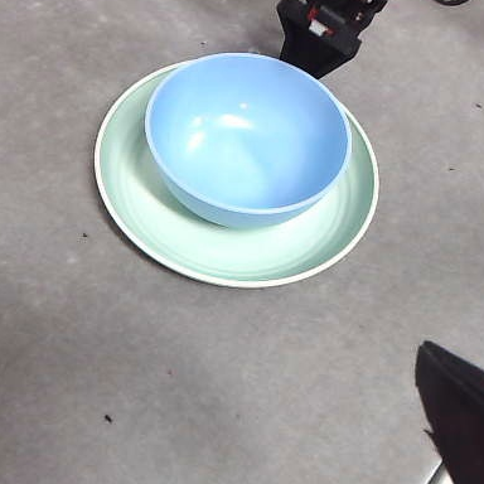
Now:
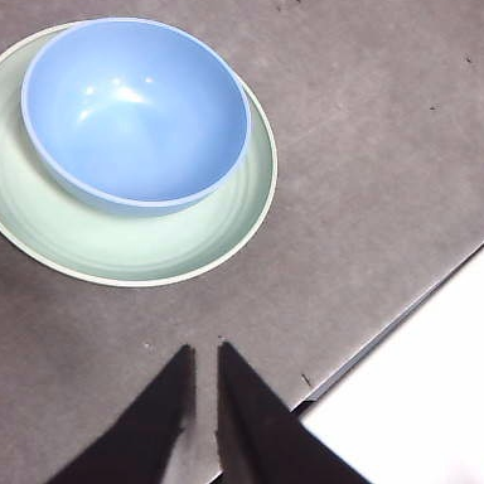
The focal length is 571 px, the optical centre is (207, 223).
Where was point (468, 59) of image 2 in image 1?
[477, 105]
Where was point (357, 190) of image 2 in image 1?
[389, 282]
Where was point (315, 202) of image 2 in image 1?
[347, 306]
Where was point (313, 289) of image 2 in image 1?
[364, 411]
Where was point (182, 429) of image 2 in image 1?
on the gripper
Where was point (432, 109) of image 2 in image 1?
[451, 169]
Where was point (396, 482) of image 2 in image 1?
out of view
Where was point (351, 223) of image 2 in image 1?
[390, 322]
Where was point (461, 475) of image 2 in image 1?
out of view
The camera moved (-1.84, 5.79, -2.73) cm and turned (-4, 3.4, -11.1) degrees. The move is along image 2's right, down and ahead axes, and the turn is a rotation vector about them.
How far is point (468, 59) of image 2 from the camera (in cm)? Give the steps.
In image 1: (477, 105)
Lens distortion: small
Corrected for the turn = (477, 105) rotated by (4, -3.4, 11.1) degrees = (461, 117)
Parallax in y = 117 - 59 = 58 px
Pixels from centre = 117 - 223 = -106 px
Depth = (focal length * move down - pixels from centre * move ahead) / parallax = (571 * 5.79 - (-106) * (-2.73)) / 58 = (3306.09 - 289.38) / 58 = 3016.71 / 58 = 52.0 cm
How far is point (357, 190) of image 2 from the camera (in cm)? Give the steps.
In image 1: (389, 282)
Lens distortion: small
Corrected for the turn = (389, 282) rotated by (4, -3.4, 11.1) degrees = (341, 271)
Parallax in y = 271 - 190 = 81 px
Pixels from centre = 271 - 223 = 48 px
Depth = (focal length * move down - pixels from centre * move ahead) / parallax = (571 * 5.79 - 48 * (-2.73)) / 81 = (3306.09 - (-131.04)) / 81 = 3437.13 / 81 = 42.4 cm
